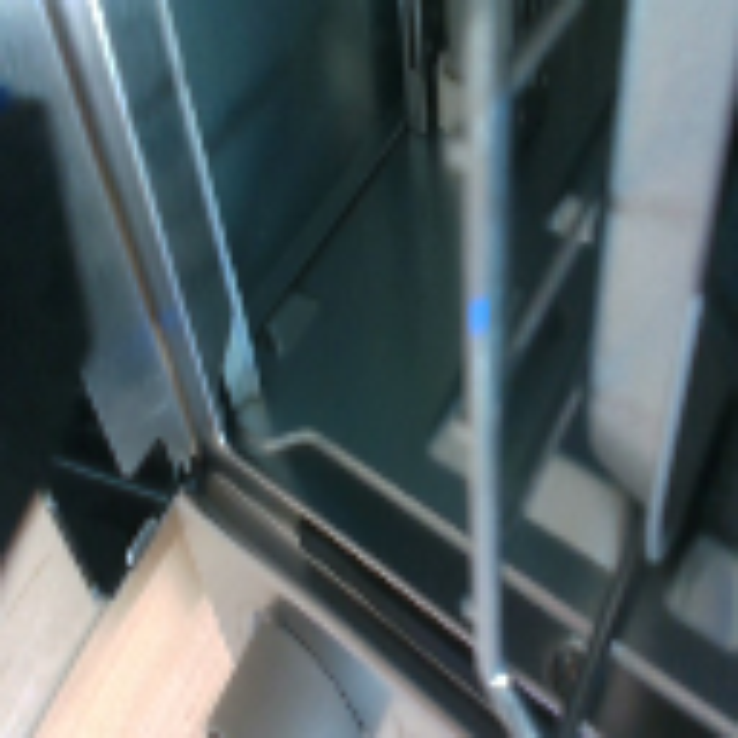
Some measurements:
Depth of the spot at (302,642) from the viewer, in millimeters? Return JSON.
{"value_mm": 147}
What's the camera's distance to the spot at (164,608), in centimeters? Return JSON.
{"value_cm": 20.2}
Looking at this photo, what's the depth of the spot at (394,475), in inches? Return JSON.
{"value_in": 5.3}
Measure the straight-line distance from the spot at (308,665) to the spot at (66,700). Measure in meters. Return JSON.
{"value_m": 0.072}
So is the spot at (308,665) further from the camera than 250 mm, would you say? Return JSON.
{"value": false}
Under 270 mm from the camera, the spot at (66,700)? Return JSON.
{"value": true}
